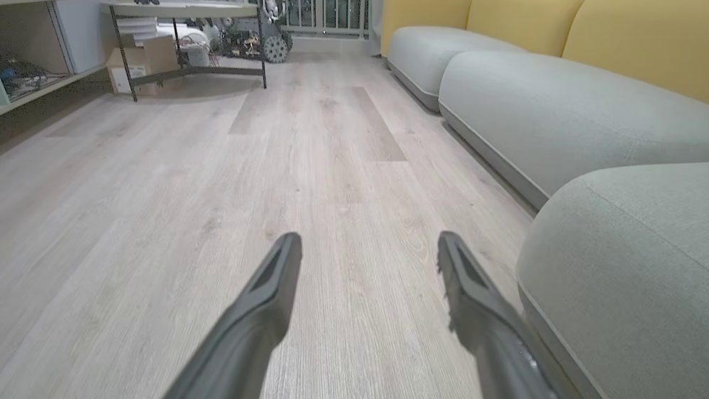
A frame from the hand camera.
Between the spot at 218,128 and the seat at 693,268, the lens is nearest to the seat at 693,268.
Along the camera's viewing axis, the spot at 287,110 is 188.5 cm out.
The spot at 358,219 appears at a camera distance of 101.6 cm.
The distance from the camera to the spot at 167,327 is 69.0 cm.
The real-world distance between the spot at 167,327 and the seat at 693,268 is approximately 83.6 cm.
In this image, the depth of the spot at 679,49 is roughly 108.8 cm.
